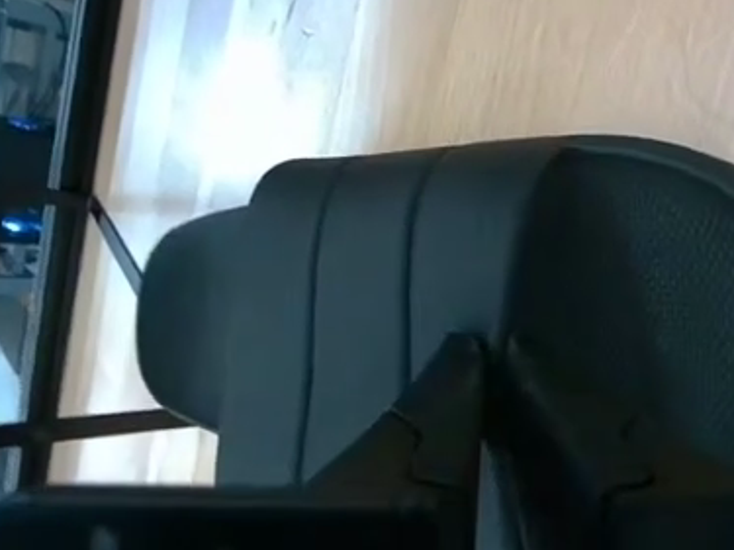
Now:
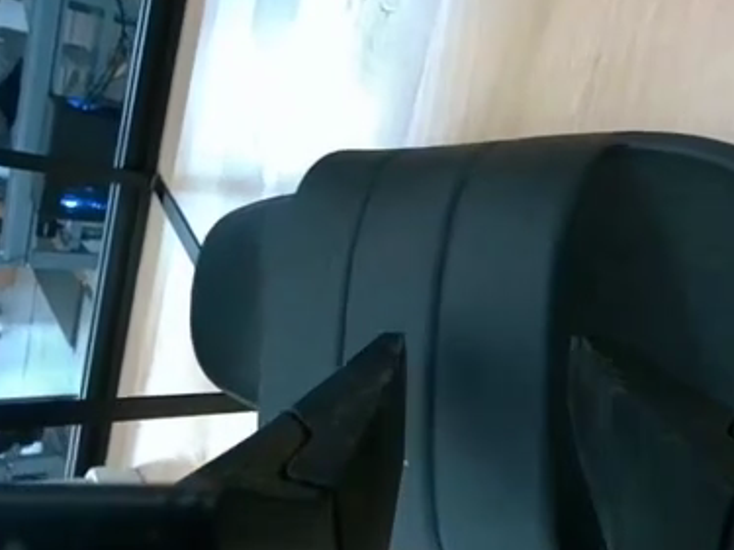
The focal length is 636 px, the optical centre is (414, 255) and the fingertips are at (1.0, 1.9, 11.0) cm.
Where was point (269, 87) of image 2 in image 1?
[201, 106]
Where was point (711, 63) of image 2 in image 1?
[589, 80]
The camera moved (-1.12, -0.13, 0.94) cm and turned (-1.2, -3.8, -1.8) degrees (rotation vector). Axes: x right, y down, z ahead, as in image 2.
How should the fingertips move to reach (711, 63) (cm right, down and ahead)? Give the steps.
Same point in image 1: (589, 80)
Lens distortion: small
Corrected for the turn = (589, 80) rotated by (1.2, 3.8, 1.8) degrees = (642, 68)
Parallax in x = 642 - 711 = -69 px
Pixels from centre = 642 - 414 = 228 px
Depth = (focal length × move right - pixels from centre × move ahead) / parallax = (636 × (-1.12) - 228 × 0.94) / (-69) = (-712.32 - 214.32) / (-69) = -926.64 / (-69) = 13.4 cm
Right of the camera = (x - centre x) × depth / focal length = (711 - 414) × 13.4 / 636 = 6.3 cm
Down from the camera = (y - centre y) × depth / focal length = (63 - 255) × 13.4 / 636 = -4.0 cm
Offset = (right, down, depth) - fingertips = (6.3, -4.0, 13.4) - (1.0, 1.9, 11.0) = (5.3, -5.9, 2.4) cm
Would the fingertips close on that exact spot? no
